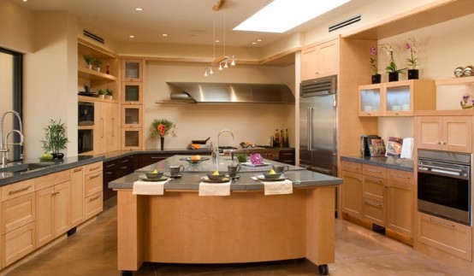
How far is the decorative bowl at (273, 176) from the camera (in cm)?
349.6
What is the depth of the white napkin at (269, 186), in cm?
334.8
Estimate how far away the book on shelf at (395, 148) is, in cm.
535.5
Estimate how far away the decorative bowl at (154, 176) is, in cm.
343.8
